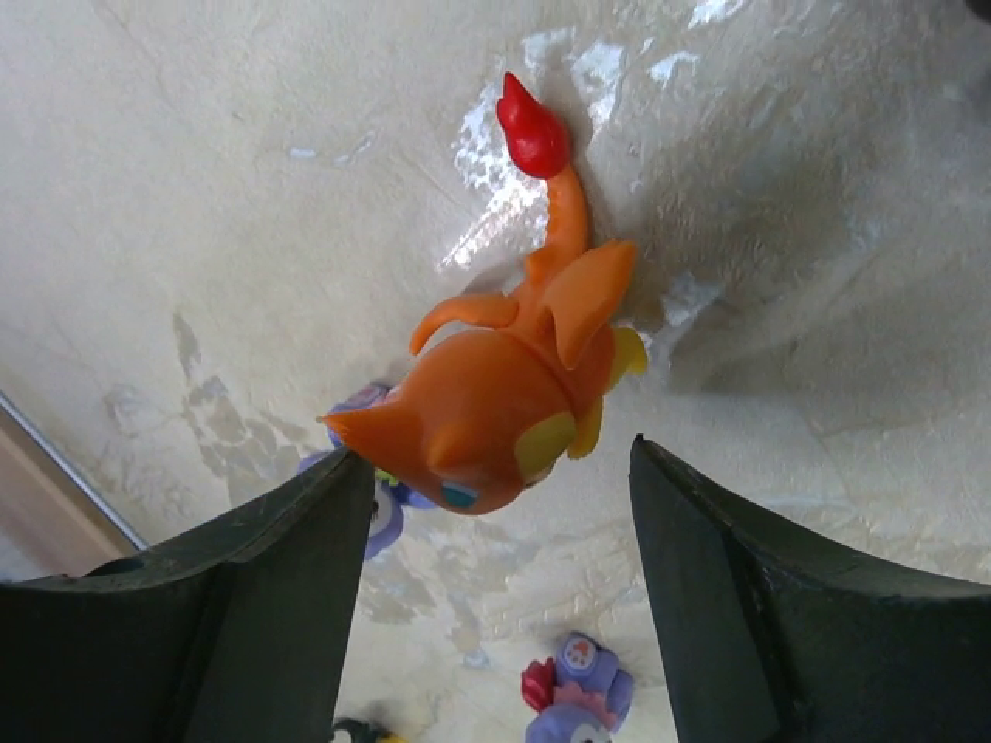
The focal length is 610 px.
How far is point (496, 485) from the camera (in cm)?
12.0
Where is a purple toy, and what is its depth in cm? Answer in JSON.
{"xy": [579, 692], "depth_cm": 21.6}
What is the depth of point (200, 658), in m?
0.07
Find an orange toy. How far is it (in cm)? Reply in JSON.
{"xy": [504, 398], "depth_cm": 11.9}
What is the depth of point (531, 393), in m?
0.12
